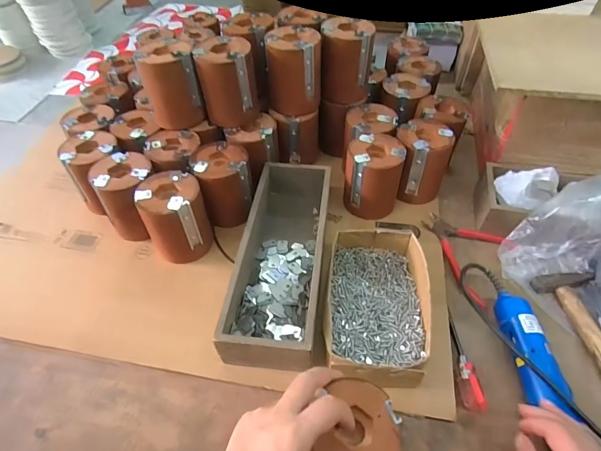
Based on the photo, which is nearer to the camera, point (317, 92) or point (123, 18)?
point (317, 92)

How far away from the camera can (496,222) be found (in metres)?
0.510

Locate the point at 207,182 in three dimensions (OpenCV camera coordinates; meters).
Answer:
(-0.121, -0.056, 0.488)

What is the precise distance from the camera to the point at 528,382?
391 mm

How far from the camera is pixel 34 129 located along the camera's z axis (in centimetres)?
75.8

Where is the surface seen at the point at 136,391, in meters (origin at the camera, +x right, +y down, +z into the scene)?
(-0.184, 0.185, 0.417)

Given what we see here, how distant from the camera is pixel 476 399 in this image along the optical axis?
381mm

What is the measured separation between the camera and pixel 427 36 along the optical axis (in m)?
0.800

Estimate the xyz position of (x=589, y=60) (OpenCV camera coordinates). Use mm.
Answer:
(371, -212, 480)

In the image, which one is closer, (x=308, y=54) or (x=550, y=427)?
(x=550, y=427)

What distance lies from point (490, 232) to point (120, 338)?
1.644 ft

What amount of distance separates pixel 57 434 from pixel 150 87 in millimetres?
426

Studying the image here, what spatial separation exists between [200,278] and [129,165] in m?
0.180

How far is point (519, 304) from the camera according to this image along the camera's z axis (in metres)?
0.436

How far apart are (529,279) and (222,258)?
1.334 ft

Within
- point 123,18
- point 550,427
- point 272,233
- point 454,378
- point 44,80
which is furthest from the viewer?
point 123,18

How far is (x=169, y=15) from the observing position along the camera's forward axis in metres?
1.029

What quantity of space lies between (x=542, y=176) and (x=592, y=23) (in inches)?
10.88

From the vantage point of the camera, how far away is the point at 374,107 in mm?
583

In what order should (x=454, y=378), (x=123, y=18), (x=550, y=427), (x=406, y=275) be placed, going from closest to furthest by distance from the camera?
1. (x=550, y=427)
2. (x=454, y=378)
3. (x=406, y=275)
4. (x=123, y=18)

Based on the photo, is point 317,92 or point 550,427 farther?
point 317,92

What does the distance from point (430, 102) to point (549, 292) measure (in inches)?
12.58

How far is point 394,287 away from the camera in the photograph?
46.2 centimetres
